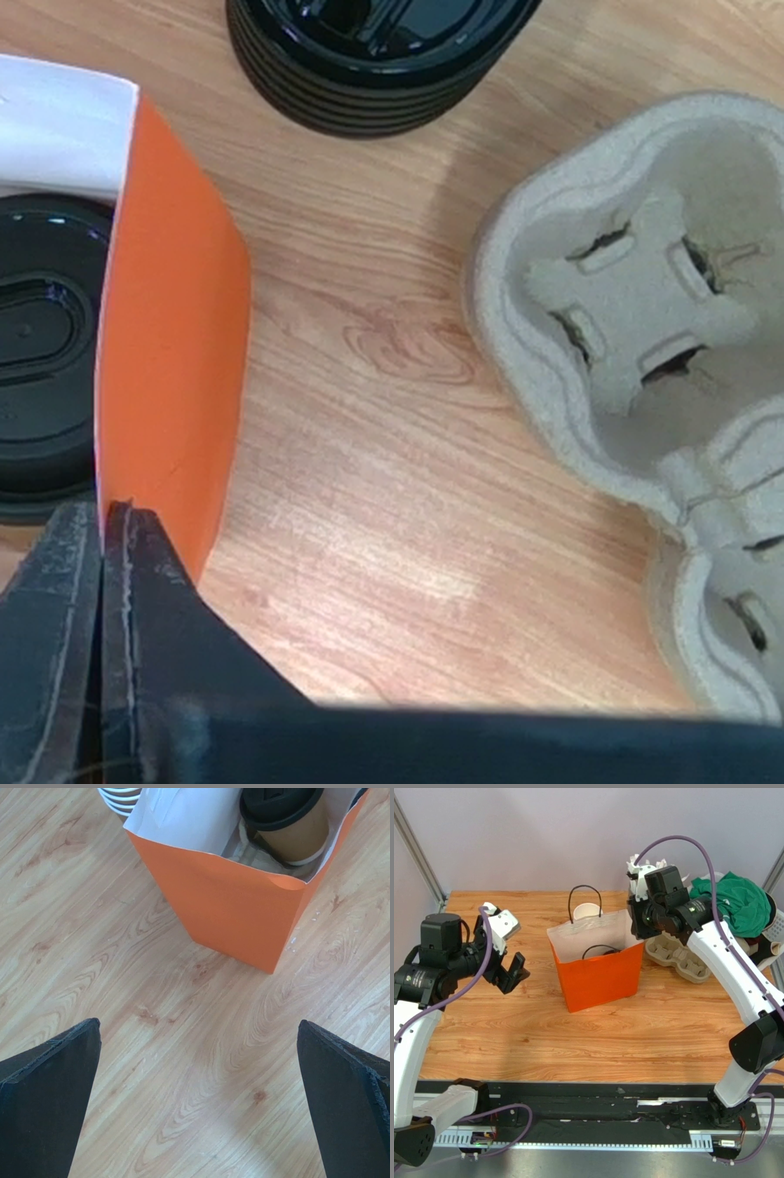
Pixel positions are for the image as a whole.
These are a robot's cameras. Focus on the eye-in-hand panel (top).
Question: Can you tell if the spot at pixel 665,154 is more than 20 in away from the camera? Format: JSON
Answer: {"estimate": false}

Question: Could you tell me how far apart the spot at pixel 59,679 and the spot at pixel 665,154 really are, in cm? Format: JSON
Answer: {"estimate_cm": 30.2}

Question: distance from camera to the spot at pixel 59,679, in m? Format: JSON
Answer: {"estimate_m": 0.084}

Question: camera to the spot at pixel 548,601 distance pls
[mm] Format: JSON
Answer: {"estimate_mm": 415}

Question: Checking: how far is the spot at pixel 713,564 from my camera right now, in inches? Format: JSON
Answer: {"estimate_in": 15.4}

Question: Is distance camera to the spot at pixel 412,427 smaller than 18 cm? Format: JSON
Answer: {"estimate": false}

